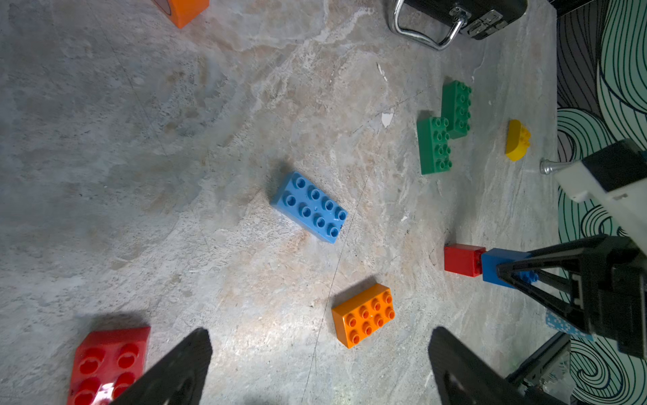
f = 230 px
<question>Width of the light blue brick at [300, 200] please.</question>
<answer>about 1.3 in</answer>
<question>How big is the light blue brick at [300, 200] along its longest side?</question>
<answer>about 2.6 in</answer>
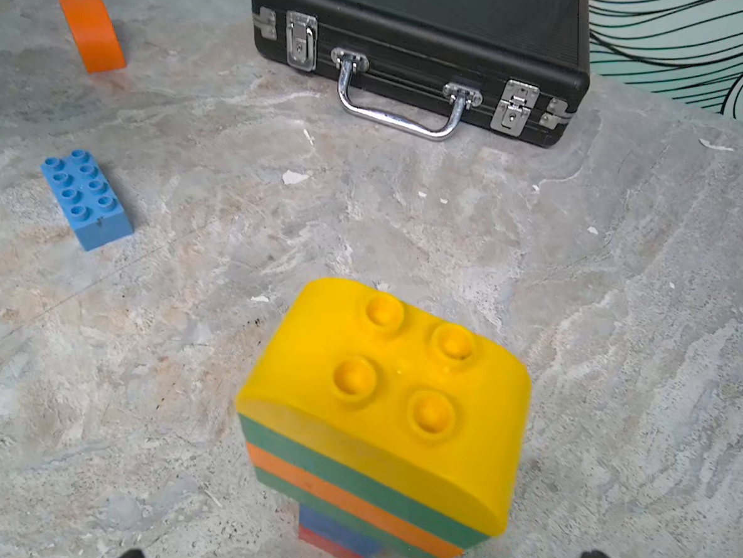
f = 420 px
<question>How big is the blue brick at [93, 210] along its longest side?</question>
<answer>about 2.6 in</answer>
